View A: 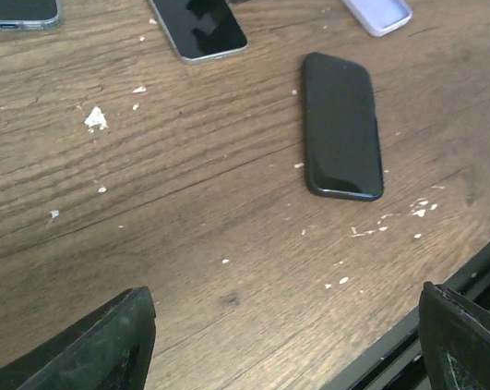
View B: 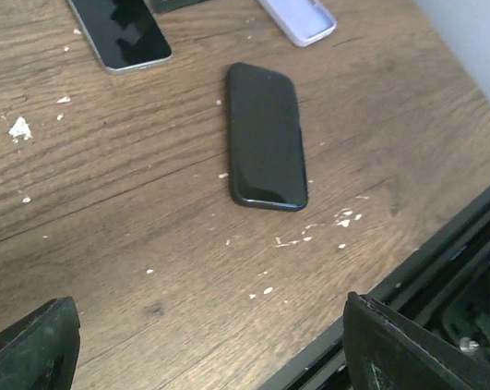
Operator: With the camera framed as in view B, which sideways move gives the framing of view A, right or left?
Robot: left
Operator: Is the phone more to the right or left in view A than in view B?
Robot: right
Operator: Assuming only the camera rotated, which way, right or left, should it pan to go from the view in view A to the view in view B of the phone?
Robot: right
